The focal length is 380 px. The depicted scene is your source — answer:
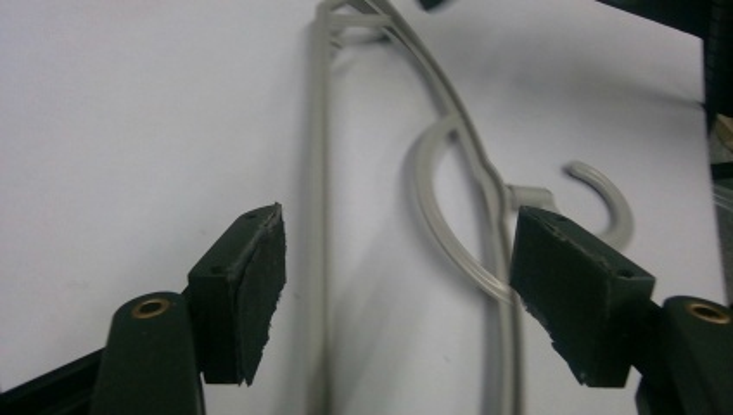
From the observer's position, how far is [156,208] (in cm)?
18.6

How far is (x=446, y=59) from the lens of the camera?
0.29 m

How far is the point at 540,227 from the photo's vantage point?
0.290ft

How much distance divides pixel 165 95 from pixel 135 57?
1.72 inches

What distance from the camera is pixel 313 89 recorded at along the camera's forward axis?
25.1cm

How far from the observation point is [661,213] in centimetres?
23.1

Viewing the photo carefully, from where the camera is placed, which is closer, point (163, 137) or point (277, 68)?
point (163, 137)

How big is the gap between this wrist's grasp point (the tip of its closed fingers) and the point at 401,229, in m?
0.09

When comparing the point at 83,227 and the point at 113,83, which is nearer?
the point at 83,227

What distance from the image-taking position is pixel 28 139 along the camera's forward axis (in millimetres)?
198

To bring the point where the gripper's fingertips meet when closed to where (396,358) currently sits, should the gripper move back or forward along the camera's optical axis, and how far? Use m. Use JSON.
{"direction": "forward", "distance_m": 0.049}

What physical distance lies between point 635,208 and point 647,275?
0.20 m

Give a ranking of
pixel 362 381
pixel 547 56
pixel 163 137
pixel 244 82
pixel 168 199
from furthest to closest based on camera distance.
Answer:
1. pixel 547 56
2. pixel 244 82
3. pixel 163 137
4. pixel 168 199
5. pixel 362 381

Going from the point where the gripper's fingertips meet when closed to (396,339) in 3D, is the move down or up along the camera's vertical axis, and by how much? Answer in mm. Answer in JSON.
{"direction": "down", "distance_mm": 51}

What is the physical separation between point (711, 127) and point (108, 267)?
41.0 centimetres

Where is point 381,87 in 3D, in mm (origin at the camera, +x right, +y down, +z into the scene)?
(10, -84, 262)

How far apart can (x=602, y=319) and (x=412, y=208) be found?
0.463 feet

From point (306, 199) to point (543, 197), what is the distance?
0.14 meters

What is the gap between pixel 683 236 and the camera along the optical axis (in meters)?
0.22

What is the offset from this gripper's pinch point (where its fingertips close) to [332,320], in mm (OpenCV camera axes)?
(-25, 43, 55)

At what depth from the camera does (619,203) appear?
229mm

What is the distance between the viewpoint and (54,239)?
17.0 centimetres

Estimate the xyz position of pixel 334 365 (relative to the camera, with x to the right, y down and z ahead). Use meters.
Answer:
(-0.014, 0.066, 0.158)

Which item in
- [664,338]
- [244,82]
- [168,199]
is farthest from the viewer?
[244,82]

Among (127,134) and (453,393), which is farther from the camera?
(127,134)

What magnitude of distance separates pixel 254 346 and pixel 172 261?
0.382 feet

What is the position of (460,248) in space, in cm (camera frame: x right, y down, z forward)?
(4.9, 2.1, 19.7)
